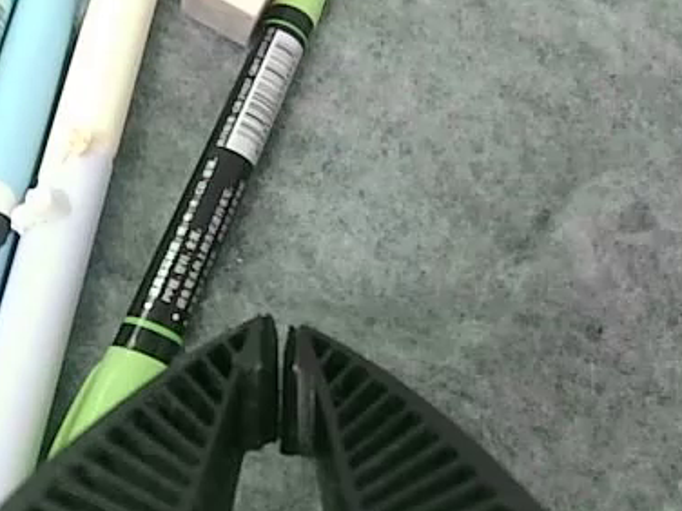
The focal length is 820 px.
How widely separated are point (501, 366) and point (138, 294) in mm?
71

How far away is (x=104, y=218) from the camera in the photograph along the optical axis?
15.5cm

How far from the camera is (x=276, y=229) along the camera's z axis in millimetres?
160

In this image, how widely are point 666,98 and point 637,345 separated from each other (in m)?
0.057

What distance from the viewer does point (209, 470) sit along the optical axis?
0.101 metres

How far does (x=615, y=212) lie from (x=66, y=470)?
4.90 inches

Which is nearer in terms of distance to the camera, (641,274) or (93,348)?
(93,348)

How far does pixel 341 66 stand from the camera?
0.559ft

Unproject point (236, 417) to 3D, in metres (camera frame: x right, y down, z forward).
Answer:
(-0.015, 0.023, 0.117)

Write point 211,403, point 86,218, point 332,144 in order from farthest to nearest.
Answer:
point 332,144 → point 86,218 → point 211,403

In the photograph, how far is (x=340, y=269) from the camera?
0.161 m

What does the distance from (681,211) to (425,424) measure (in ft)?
0.332

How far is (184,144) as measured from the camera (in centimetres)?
16.0

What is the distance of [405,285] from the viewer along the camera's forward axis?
16.2 cm

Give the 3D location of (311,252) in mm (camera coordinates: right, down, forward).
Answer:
(-6, -1, 160)

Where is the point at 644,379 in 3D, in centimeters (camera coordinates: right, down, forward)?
(6.2, 2.5, 16.8)

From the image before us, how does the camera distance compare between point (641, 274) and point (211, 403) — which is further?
point (641, 274)

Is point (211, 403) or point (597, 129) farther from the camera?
point (597, 129)

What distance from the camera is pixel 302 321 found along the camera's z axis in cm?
15.7

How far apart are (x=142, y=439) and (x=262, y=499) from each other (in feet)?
0.174

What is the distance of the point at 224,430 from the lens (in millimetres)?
110

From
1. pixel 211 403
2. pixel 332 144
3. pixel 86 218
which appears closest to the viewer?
pixel 211 403
